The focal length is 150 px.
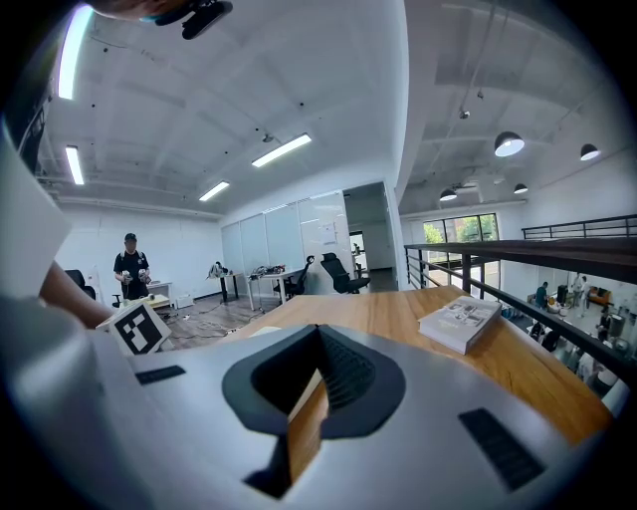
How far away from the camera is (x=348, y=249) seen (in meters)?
3.070

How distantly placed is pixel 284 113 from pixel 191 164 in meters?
2.740

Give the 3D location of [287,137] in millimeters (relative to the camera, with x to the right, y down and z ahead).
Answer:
(-675, -2434, 2791)

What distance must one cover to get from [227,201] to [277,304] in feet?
12.653

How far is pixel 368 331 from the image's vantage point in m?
0.460

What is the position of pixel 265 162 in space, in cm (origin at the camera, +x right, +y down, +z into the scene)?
(-96.5, -158.5, 243.3)

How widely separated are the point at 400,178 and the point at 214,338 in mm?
3861

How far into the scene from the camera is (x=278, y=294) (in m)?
3.845

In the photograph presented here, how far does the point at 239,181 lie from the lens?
159.98 inches

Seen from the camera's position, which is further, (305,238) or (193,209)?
(193,209)

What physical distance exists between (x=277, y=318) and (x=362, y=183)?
2.985 metres

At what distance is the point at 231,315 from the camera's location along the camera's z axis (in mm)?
2674

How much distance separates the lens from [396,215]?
2.641 meters

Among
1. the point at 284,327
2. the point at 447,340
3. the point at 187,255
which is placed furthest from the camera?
the point at 187,255

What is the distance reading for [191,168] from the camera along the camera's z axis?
2.990 m

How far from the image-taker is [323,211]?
10.643 feet

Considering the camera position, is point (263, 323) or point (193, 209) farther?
point (193, 209)

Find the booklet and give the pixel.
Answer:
(460,324)
